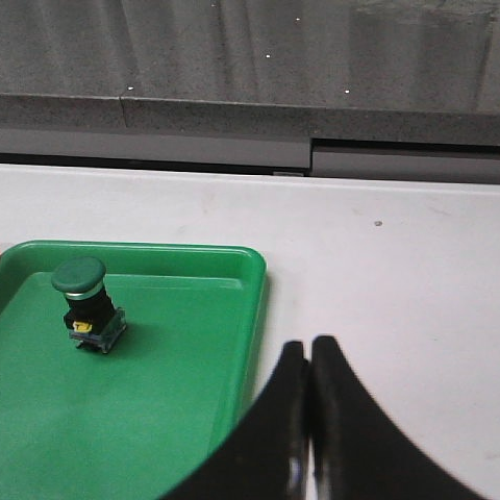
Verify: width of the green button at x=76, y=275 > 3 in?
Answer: No.
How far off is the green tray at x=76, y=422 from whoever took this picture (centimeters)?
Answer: 38 cm.
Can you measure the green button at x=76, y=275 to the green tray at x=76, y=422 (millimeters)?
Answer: 106 mm.
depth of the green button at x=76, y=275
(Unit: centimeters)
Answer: 39 cm.
